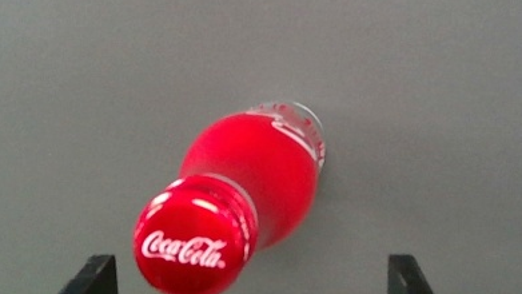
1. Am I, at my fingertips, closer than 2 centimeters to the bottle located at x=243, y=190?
No.
